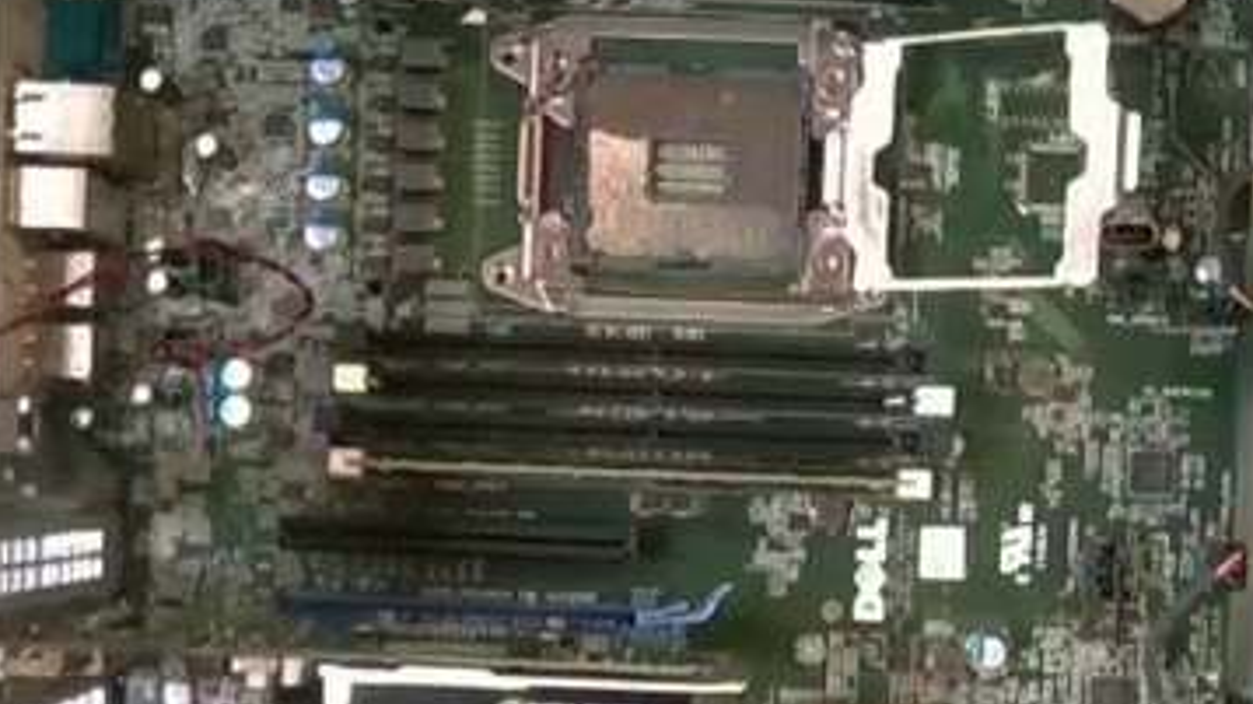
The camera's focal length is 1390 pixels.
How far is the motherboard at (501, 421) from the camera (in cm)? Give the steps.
True size: about 29.3 cm
Edge pixels: (96, 414), (1233, 434)
Size in the image = sqrt((1233 - 96)^2 + (434 - 414)^2) = 1137 px
Distance = focal length * true size / size in the image = 1390 * 29.3 / 1137 = 35.8 cm
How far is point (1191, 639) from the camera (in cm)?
35.8
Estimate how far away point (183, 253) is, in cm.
35.2
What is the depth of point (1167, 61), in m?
0.352
